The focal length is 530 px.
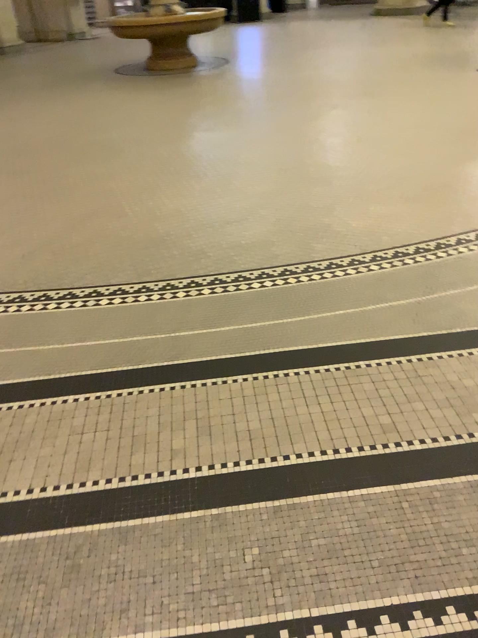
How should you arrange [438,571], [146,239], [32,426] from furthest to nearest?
1. [146,239]
2. [32,426]
3. [438,571]

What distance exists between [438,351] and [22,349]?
173cm

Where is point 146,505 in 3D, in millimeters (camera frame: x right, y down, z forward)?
(-269, 571, 1557)

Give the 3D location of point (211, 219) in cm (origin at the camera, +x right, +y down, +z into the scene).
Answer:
(-17, -59, 334)

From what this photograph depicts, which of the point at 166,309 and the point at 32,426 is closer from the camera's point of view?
the point at 32,426

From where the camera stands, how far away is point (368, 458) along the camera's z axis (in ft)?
5.41

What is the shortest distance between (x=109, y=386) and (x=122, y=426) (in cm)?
23

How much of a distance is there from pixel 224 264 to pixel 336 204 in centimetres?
102

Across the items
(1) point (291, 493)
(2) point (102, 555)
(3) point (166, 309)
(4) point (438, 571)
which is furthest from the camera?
(3) point (166, 309)

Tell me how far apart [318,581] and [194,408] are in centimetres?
75

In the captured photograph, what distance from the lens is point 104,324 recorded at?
94.7 inches

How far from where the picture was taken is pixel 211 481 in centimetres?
162

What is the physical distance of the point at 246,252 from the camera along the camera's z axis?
2.93 metres

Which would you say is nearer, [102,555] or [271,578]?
[271,578]

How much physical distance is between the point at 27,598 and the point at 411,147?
416cm

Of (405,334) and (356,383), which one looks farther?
(405,334)

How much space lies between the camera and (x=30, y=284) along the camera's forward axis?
2785mm

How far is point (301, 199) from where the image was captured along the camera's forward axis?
11.5ft

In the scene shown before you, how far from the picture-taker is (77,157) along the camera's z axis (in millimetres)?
4695

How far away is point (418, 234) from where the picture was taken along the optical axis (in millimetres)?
2982

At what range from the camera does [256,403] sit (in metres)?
1.90

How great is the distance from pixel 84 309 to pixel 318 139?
118 inches

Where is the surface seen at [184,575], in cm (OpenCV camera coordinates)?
(-14, 68, 136)
